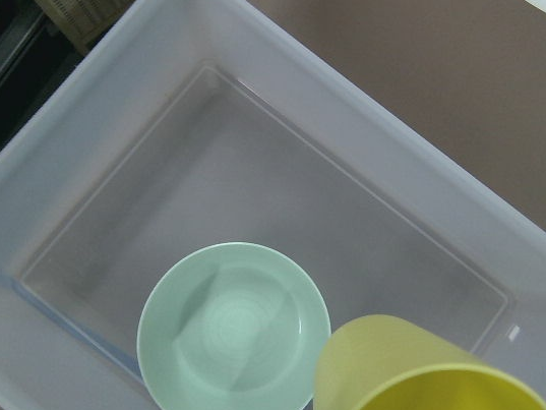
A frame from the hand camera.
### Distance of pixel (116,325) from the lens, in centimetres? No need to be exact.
34 centimetres

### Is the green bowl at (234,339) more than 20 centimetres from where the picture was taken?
Yes

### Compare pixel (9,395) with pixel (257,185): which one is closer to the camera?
Pixel (9,395)

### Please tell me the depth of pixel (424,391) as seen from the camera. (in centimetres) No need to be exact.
21 centimetres

